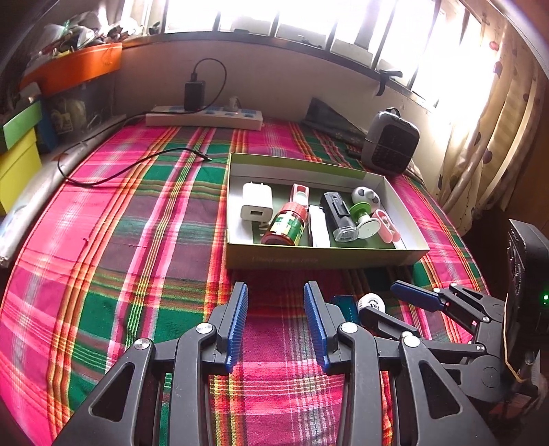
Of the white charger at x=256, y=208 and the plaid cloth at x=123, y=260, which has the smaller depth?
the plaid cloth
